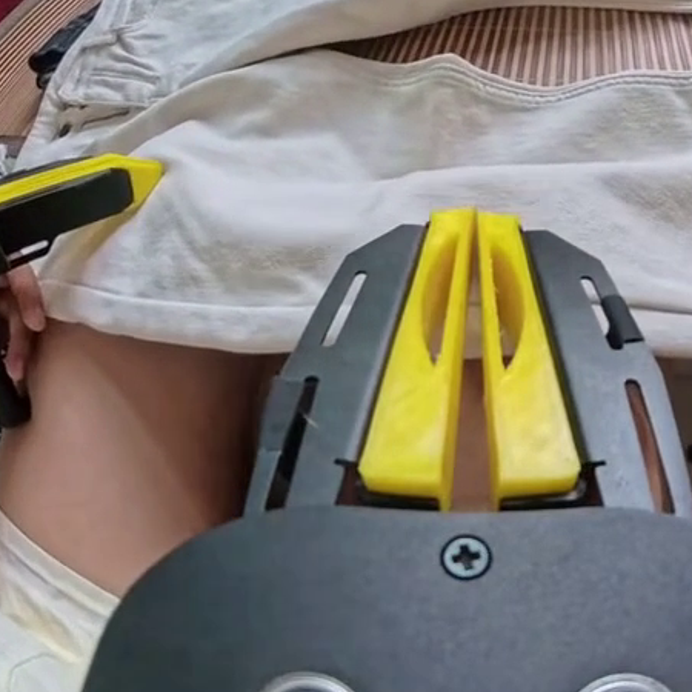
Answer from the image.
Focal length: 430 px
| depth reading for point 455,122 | 29.3 cm |
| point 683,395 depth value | 64.8 cm |
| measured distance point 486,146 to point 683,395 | 68.5 cm |
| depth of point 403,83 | 30.8 cm |
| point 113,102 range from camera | 46.5 cm |
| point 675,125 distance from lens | 22.3 cm |
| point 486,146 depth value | 28.4 cm |
